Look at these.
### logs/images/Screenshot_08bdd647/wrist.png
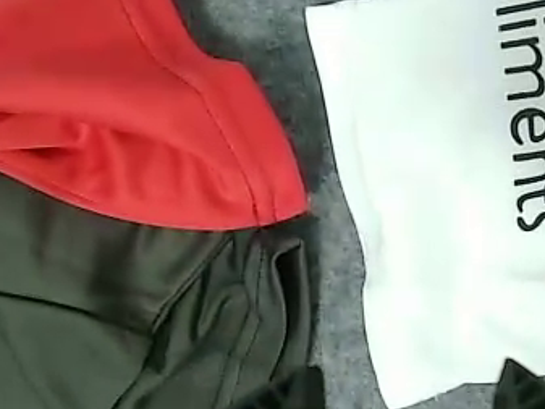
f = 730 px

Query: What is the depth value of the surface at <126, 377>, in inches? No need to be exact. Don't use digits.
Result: Ten inches
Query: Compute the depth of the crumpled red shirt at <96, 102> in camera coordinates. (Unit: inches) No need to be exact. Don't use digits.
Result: Nine inches
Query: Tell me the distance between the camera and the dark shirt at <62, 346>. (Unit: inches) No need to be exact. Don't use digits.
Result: Ten inches
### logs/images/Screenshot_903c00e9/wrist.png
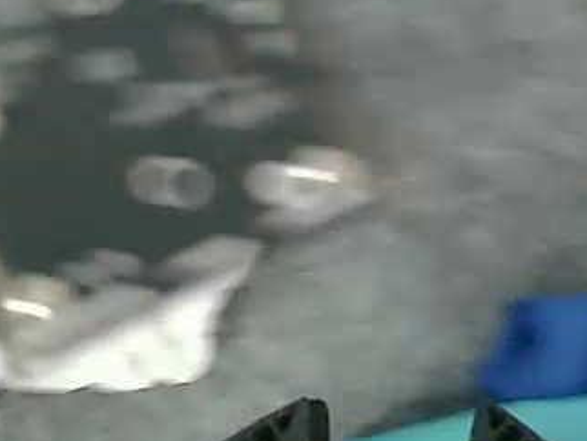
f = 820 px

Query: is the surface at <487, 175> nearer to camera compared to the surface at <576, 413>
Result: No
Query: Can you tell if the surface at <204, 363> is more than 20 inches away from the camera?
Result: No
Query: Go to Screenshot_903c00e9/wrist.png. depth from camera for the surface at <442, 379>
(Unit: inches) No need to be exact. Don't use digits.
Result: Ten inches
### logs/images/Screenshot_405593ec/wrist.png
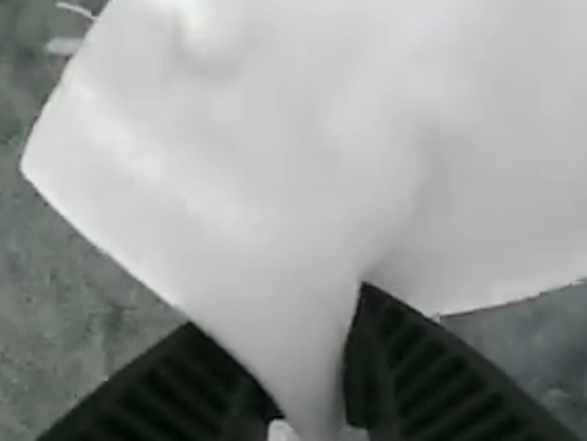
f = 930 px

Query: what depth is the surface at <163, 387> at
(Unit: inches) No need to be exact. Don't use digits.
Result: Four inches
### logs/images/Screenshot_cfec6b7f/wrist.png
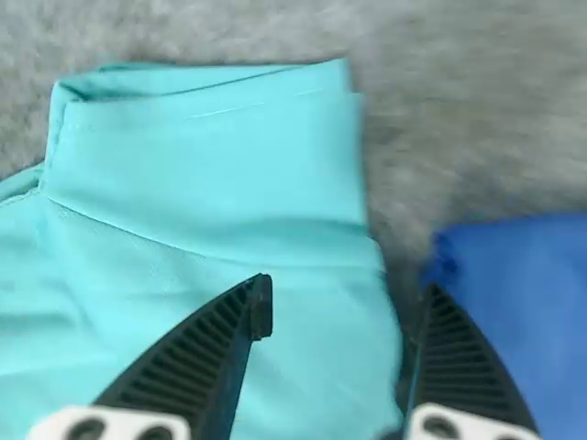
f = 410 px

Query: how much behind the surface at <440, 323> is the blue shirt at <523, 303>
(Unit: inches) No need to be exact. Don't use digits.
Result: Three inches
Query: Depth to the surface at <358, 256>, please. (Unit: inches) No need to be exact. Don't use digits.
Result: Eight inches
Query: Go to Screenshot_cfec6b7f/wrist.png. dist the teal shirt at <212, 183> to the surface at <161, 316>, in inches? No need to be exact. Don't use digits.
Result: Three inches
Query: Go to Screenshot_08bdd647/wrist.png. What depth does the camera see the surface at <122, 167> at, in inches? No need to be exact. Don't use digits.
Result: Ten inches
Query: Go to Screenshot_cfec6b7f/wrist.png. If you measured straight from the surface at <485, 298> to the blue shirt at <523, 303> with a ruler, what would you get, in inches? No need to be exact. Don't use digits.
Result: One inch
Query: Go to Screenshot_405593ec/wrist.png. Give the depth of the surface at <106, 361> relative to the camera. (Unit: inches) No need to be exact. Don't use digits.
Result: Nine inches
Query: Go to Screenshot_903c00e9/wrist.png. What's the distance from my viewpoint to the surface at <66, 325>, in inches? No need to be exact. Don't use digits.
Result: Ten inches
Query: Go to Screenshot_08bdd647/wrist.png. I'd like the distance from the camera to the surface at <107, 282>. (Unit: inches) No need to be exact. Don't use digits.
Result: Ten inches
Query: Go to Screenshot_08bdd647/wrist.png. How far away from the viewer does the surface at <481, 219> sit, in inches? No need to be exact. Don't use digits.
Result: Ten inches
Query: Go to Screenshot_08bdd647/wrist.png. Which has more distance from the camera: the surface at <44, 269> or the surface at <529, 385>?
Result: The surface at <44, 269>
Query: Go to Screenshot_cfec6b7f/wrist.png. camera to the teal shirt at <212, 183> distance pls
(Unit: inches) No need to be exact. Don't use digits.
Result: Eight inches
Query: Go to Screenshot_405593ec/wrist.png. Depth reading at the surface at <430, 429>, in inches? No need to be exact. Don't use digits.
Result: Four inches
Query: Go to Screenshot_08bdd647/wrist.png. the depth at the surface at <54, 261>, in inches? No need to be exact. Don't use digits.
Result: Ten inches
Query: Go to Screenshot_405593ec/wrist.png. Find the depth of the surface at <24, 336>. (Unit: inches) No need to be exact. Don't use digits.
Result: Nine inches
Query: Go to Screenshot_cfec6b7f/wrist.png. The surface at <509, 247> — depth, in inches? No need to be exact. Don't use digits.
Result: Seven inches
